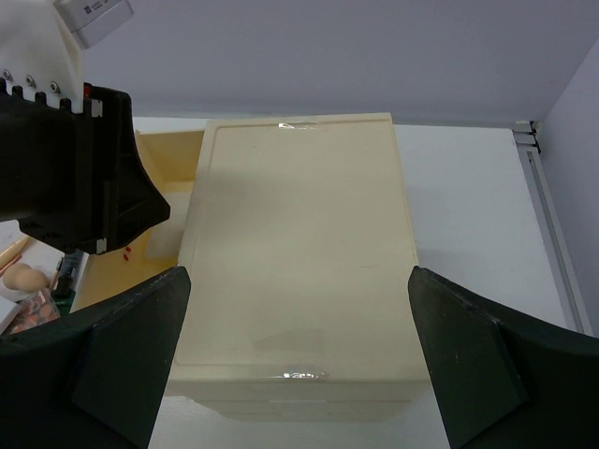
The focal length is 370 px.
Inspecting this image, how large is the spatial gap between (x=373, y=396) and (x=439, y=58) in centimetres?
52.1

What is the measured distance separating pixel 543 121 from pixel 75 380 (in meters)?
0.767

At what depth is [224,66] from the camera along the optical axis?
63.4 cm

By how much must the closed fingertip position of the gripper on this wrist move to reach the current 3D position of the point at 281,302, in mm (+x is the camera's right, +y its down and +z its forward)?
(-10, 31, 90)

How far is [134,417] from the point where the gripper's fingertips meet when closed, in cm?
7.3

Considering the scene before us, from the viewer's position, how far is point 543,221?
547 millimetres

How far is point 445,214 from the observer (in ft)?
1.790

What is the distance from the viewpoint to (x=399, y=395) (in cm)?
25.1

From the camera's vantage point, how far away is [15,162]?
0.175 m

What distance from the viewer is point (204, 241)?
26.9cm

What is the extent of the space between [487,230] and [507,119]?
25.2 centimetres

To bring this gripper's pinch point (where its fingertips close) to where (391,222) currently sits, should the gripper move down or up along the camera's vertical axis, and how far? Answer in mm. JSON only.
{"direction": "up", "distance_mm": 22}

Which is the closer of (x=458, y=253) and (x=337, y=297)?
(x=337, y=297)

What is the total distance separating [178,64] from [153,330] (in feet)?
2.073

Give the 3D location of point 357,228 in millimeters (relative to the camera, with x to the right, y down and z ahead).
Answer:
(44, 4, 265)

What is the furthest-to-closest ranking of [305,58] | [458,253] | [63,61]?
[305,58]
[458,253]
[63,61]

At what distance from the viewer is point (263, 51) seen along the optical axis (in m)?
0.601

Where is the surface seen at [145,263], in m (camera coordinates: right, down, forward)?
(-0.136, 0.036, 0.331)

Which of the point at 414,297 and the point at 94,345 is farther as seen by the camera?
the point at 414,297

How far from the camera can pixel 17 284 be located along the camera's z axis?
1.646ft

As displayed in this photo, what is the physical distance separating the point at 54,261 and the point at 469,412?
0.608 m

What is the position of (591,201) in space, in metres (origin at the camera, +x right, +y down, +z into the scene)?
(0.411, -0.030, 0.507)

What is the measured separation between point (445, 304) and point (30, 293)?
584mm

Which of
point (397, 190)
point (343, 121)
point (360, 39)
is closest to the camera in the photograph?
point (397, 190)

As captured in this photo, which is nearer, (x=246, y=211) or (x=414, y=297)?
(x=414, y=297)

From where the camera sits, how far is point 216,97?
0.692 metres

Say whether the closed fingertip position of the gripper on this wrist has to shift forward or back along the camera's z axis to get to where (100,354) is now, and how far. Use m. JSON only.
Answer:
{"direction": "back", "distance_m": 0.064}
